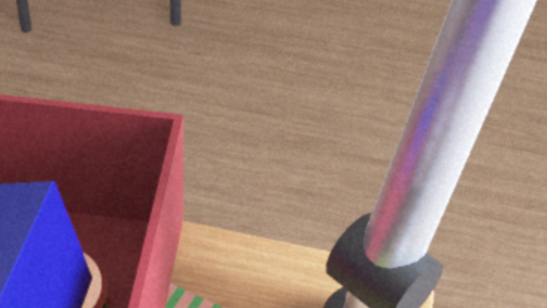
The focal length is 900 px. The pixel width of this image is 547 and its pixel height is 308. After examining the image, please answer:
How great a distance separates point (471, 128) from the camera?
511 millimetres

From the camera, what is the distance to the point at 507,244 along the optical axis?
1.871 metres

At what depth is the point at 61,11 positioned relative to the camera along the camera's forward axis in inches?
91.71

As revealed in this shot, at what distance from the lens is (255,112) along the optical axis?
2.105m

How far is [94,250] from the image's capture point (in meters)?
0.703

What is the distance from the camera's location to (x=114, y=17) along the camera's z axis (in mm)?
2328
